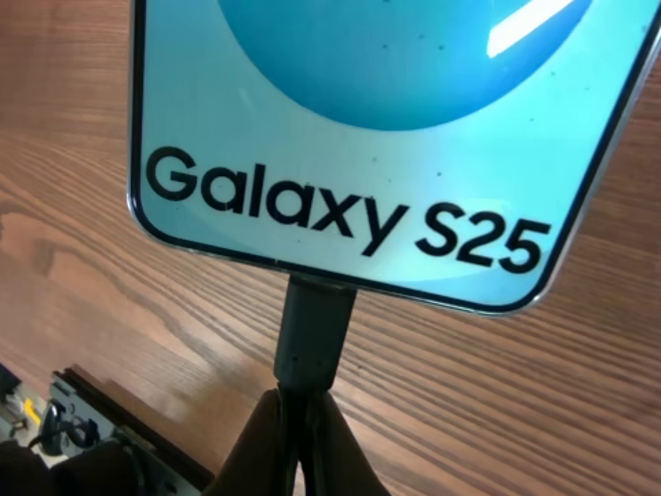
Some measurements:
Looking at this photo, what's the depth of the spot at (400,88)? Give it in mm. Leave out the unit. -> 61
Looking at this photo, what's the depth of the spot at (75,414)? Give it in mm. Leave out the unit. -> 428
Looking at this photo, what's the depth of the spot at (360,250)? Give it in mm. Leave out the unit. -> 70
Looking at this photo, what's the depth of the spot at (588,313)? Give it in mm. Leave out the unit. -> 253
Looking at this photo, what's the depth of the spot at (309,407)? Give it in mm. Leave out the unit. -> 84
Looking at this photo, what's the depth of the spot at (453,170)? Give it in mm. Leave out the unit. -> 64
